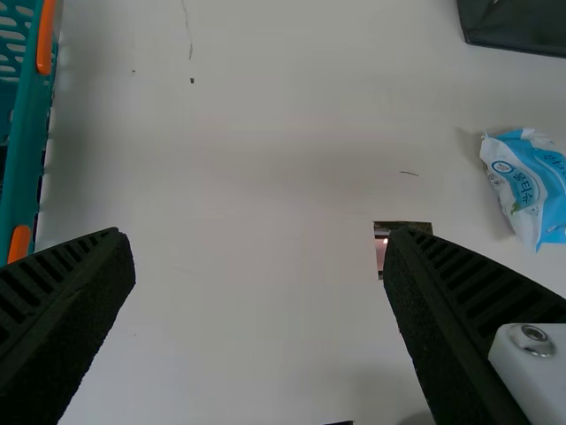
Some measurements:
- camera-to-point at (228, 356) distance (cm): 30.0
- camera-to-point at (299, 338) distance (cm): 31.7
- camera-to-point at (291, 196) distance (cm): 35.1
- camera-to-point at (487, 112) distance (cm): 43.9
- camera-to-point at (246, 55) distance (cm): 38.1
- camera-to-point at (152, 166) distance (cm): 32.8
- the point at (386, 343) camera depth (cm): 33.3
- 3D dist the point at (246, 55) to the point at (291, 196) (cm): 16.7
